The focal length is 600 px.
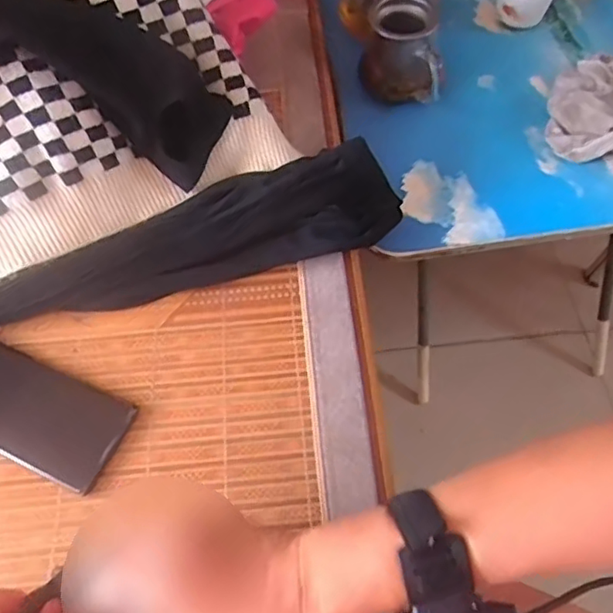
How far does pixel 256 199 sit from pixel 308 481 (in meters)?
0.236

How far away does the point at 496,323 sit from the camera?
1.326 metres

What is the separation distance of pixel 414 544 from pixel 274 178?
13.21 inches

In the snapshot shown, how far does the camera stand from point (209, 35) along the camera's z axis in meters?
0.527

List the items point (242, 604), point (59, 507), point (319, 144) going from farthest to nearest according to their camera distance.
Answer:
point (319, 144) → point (59, 507) → point (242, 604)

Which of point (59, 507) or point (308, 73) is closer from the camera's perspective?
point (59, 507)

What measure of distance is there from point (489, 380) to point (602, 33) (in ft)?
2.361

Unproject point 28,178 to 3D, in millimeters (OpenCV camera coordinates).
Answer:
(-236, -109, 511)

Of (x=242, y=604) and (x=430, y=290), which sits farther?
(x=430, y=290)

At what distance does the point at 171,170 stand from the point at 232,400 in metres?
0.215

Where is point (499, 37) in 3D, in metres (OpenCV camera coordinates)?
(0.241, -0.335, 0.723)

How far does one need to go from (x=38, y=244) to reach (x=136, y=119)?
0.139 m

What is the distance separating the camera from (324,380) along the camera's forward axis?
1.558 ft

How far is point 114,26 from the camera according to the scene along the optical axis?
0.502m

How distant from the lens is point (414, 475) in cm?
134.2

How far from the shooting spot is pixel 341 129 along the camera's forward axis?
0.632 meters

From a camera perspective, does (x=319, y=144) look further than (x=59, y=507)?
Yes

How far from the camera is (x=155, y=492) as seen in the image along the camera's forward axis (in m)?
0.344

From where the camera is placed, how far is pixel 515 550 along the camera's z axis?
31.1cm

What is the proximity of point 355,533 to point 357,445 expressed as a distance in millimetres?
119

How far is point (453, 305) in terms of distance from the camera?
118.8 cm

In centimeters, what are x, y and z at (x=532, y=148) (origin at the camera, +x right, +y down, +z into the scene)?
(25.2, -17.7, 65.3)

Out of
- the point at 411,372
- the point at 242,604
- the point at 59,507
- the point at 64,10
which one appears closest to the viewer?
the point at 242,604
